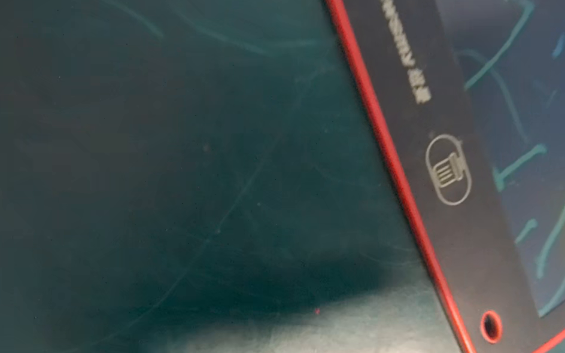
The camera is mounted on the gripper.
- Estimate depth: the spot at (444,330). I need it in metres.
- About 0.122 metres
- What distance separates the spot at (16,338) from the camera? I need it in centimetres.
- About 10.7 centimetres
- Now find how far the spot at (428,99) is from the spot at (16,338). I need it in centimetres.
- About 12.0 centimetres
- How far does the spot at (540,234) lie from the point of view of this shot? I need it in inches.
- About 4.8 inches
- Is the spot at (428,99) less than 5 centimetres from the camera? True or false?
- False
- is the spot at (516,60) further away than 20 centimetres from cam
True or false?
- False
